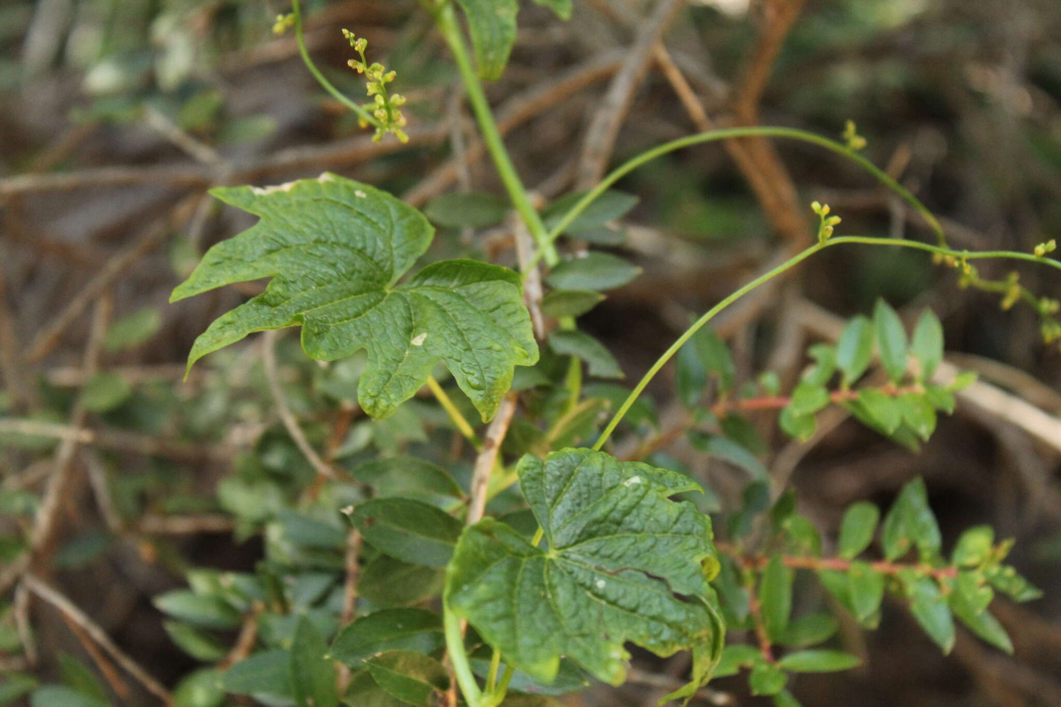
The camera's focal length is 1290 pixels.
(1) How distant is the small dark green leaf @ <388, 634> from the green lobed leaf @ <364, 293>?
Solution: 79 mm.
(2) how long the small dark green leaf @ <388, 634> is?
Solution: 26 mm.
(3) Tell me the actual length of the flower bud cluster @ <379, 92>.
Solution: 28 mm.
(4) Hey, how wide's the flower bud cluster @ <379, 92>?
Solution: 9 mm.
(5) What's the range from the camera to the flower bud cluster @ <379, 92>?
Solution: 289 mm.
